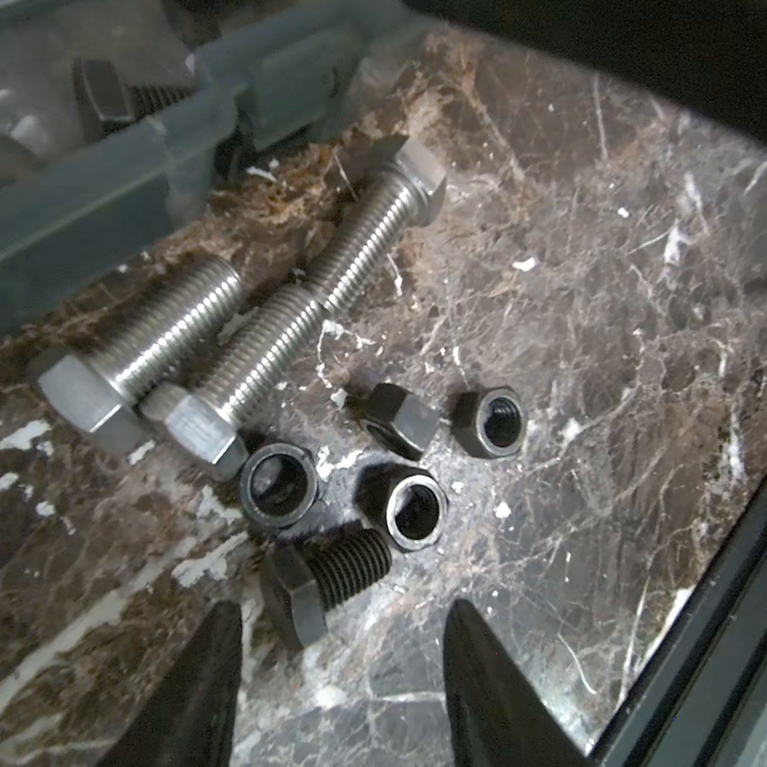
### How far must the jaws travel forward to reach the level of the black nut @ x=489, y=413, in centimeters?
6.0 centimeters

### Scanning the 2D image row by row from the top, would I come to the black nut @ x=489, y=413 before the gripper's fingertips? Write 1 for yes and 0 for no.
1

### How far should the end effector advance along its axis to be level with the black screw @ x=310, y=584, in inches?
0.4 inches

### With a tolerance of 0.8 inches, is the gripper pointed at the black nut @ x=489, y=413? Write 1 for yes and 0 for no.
0

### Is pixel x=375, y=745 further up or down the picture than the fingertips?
down

